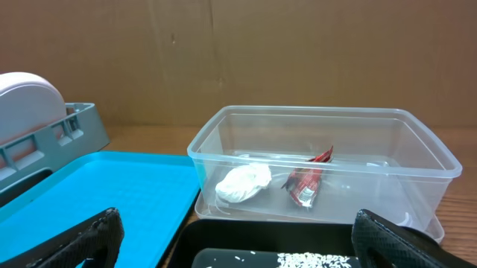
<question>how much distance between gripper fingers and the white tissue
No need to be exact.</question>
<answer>approx. 27 cm</answer>
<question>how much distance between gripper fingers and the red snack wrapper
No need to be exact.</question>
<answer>approx. 22 cm</answer>
